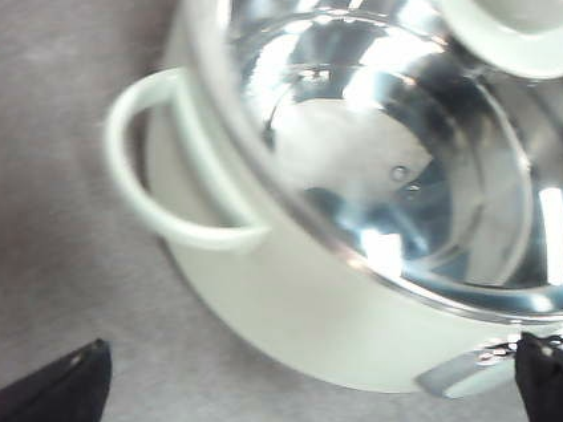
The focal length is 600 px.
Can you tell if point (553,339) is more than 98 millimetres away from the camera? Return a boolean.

true

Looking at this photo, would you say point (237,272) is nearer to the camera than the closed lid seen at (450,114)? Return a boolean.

true

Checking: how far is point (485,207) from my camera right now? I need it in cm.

35.6

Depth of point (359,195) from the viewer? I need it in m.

0.359

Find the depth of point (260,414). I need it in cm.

30.4

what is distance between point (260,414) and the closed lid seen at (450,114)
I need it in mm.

211

